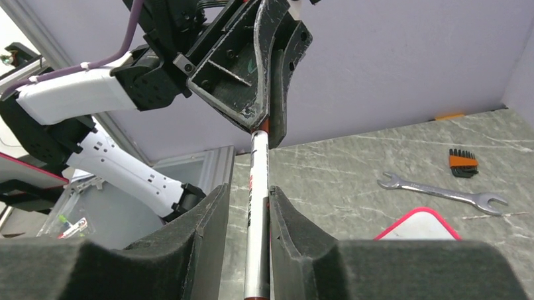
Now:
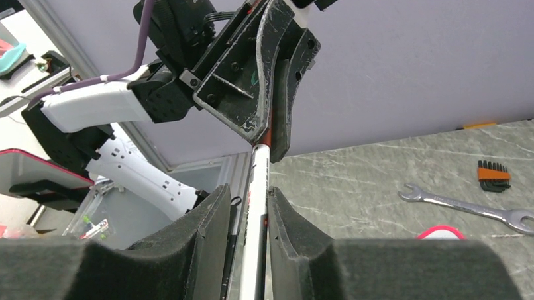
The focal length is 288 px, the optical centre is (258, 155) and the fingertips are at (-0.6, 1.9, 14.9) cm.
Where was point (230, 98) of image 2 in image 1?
[225, 85]
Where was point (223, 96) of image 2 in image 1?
[218, 83]
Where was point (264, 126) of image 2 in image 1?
[264, 112]
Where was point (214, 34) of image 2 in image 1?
[205, 21]
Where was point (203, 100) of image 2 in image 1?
[198, 85]
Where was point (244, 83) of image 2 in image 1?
[241, 70]
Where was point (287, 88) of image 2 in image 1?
[282, 77]
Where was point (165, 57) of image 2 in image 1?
[154, 42]
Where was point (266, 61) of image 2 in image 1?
[263, 50]
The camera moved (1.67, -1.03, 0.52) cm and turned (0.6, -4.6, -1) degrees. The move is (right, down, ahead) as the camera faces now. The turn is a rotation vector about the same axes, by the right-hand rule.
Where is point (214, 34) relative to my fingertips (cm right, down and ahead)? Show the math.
Match in image 1: (205, 21)
Lens distortion: small
Corrected for the turn = (205, 21) rotated by (-0.6, 4.6, 1) degrees = (231, 25)
Parallax in x = 231 - 214 = 17 px
Pixels from centre = 231 - 258 = -27 px
Depth = (focal length * move right - pixels from centre * move ahead) / parallax = (288 * 1.67 - (-27) * 0.52) / 17 = (480.96 - (-14.04)) / 17 = 495 / 17 = 29.1 cm
Right of the camera = (x - centre x) * depth / focal length = (214 - 258) * 29.1 / 288 = -4.4 cm
Down from the camera = (y - centre y) * depth / focal length = (34 - 155) * 29.1 / 288 = -12.2 cm
Offset = (right, down, depth) - fingertips = (-4.4, -12.2, 29.1) - (-0.6, 1.9, 14.9) = (-3.8, -14.1, 14.2) cm
Would the fingertips close on that exact spot? no
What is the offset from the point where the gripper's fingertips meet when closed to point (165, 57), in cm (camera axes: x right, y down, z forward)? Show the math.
Match in image 1: (154, 42)
Lens distortion: small
Corrected for the turn = (154, 42) rotated by (-0.6, 4.6, 1) degrees = (182, 47)
Parallax in x = 182 - 165 = 17 px
Pixels from centre = 182 - 258 = -76 px
Depth = (focal length * move right - pixels from centre * move ahead) / parallax = (288 * 1.67 - (-76) * 0.52) / 17 = (480.96 - (-39.52)) / 17 = 520.48 / 17 = 30.6 cm
Right of the camera = (x - centre x) * depth / focal length = (165 - 258) * 30.6 / 288 = -9.9 cm
Down from the camera = (y - centre y) * depth / focal length = (57 - 155) * 30.6 / 288 = -10.4 cm
Offset = (right, down, depth) - fingertips = (-9.9, -10.4, 30.6) - (-0.6, 1.9, 14.9) = (-9.3, -12.3, 15.7) cm
Would the fingertips close on that exact spot? no
